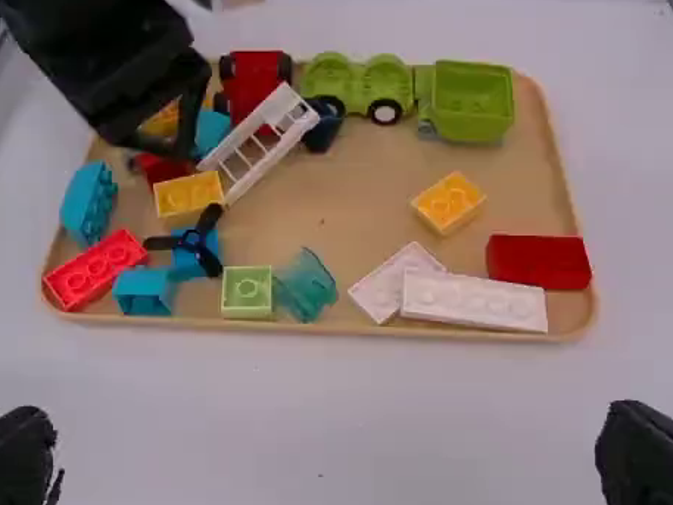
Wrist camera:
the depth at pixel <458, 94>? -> 489 mm
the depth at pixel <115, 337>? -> 384 mm
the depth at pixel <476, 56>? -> 555 mm
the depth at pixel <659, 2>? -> 613 mm
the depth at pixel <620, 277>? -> 419 mm
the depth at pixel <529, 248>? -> 401 mm
